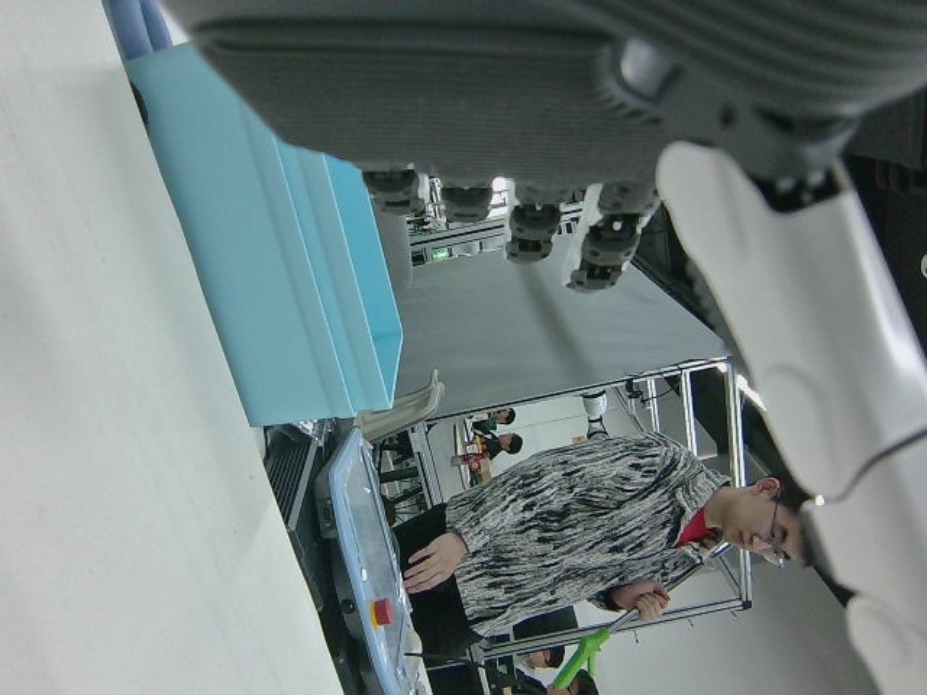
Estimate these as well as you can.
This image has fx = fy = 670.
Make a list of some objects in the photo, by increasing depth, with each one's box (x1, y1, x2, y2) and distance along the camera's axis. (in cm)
light blue plastic bin: [126, 45, 401, 426]; 50.2 cm
red emergency stop button: [371, 598, 394, 626]; 77.4 cm

